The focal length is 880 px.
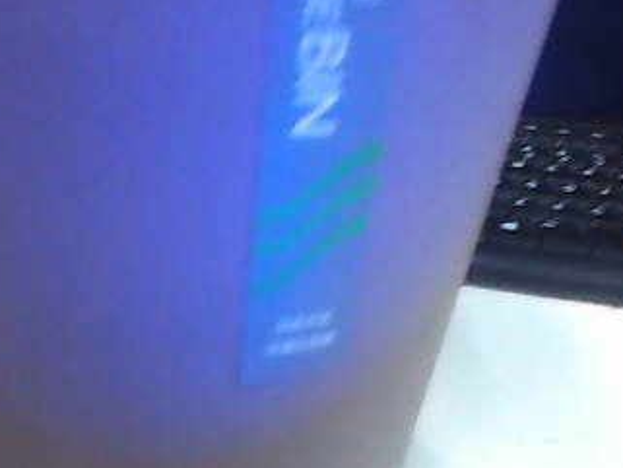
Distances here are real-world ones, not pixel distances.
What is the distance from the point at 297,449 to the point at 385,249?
5.2 centimetres

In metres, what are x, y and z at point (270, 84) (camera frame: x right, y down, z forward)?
(-0.007, -0.025, 0.146)

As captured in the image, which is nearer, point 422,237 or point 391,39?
point 391,39

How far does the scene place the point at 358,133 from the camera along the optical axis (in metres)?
0.16

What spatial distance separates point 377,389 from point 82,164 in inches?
3.61

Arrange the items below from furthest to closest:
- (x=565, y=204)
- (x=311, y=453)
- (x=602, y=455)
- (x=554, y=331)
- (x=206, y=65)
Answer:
(x=565, y=204), (x=554, y=331), (x=602, y=455), (x=311, y=453), (x=206, y=65)

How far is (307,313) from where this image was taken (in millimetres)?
176

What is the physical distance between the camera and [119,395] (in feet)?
0.58

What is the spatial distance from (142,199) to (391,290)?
6.1 cm

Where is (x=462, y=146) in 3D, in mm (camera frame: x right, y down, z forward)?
(31, -18, 180)

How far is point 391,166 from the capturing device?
16.7 cm

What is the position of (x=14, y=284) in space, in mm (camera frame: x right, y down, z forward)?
(-56, 10, 166)

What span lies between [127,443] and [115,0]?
93 mm

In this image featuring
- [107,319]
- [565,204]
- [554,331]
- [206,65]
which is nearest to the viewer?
[206,65]

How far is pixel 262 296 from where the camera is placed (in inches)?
6.67

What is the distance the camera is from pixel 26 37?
0.14 m

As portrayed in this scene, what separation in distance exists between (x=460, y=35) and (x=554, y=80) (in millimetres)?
494

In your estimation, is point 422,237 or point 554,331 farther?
point 554,331

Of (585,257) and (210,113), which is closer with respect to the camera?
(210,113)

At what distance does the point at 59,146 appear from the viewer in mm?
149

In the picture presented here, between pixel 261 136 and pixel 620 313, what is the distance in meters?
0.27

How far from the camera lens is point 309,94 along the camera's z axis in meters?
0.15

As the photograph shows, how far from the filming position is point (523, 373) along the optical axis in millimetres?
326
